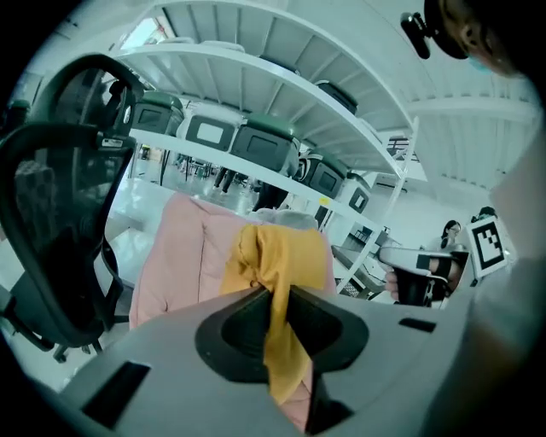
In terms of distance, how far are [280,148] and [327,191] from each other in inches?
14.46

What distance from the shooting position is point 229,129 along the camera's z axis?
54.4cm

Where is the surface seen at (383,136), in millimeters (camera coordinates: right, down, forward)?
(1058, -813, 894)

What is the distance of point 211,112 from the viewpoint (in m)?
0.486

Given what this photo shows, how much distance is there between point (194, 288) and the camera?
0.310m

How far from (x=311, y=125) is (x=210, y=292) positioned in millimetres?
1023

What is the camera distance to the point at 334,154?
99.6cm

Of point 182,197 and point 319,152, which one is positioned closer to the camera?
point 182,197

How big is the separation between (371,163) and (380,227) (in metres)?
0.475

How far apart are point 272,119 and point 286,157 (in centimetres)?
19.0

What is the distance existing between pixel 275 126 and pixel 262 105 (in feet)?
1.280

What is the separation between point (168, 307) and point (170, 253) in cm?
13.5

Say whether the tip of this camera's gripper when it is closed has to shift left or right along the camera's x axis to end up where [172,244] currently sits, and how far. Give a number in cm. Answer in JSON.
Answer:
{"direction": "left", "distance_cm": 26.9}

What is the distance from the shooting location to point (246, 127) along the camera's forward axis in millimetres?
487

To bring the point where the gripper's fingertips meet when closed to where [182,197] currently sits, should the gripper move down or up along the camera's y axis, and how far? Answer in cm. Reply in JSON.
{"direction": "up", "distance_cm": 12.2}

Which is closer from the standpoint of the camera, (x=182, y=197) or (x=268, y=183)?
(x=182, y=197)

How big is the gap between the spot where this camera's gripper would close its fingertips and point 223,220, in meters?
0.338

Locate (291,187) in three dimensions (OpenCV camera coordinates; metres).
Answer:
(0.070, -0.137, 0.518)

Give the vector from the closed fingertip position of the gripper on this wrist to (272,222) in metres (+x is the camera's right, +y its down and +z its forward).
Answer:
(-0.026, -0.035, 1.141)

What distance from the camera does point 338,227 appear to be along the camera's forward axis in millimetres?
1262

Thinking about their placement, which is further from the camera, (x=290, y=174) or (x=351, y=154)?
(x=351, y=154)

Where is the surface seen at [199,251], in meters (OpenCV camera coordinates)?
(-0.223, 0.092, 0.344)

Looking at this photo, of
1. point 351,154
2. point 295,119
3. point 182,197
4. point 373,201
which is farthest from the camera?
point 373,201

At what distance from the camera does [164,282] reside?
0.232 metres

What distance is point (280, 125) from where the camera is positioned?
0.484 meters

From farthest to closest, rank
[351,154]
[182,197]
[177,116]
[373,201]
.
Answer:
[373,201] → [351,154] → [177,116] → [182,197]

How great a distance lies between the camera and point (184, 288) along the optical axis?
0.914 feet
